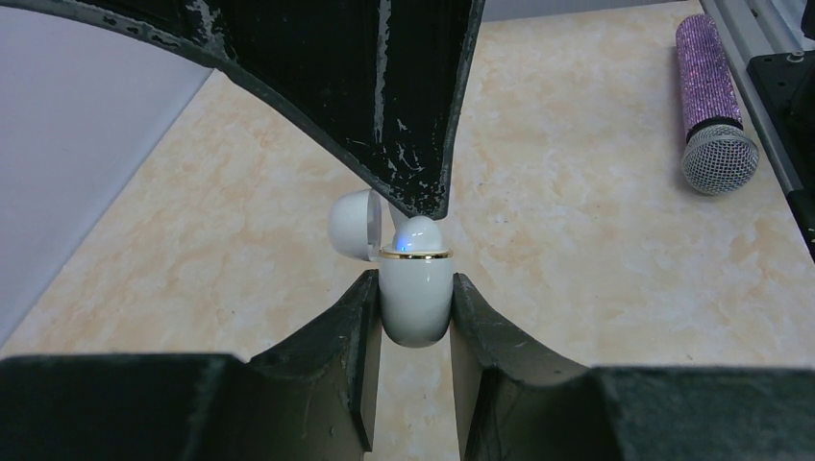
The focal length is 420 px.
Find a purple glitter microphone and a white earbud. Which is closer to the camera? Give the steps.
Purple glitter microphone: at (720, 158), depth ≈ 32.0 cm
White earbud: at (414, 259), depth ≈ 11.6 cm
Comparison: 11.6 < 32.0
Closer: white earbud
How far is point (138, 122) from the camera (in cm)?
59.0
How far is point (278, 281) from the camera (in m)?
0.388
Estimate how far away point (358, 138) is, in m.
0.116
